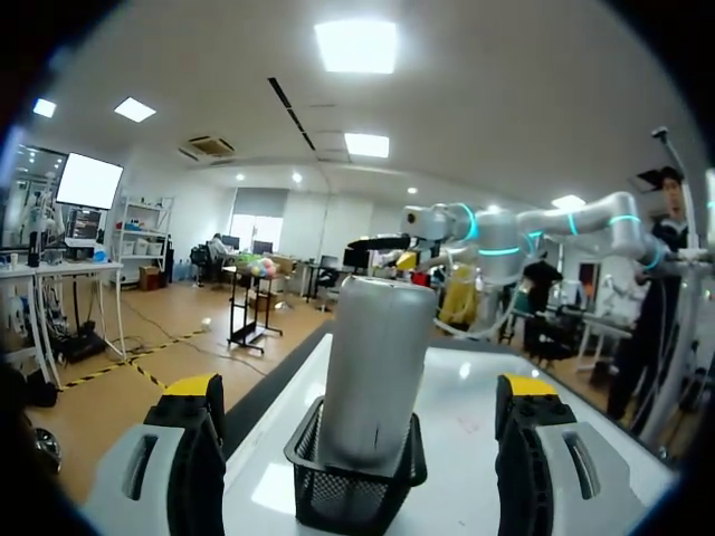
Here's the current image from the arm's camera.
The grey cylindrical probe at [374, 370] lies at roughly 0.094 m from the camera.
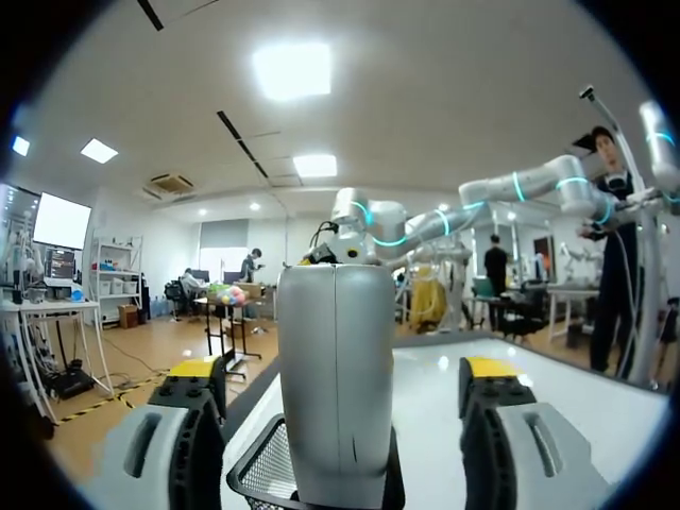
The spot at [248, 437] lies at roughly 0.189 m from the camera.
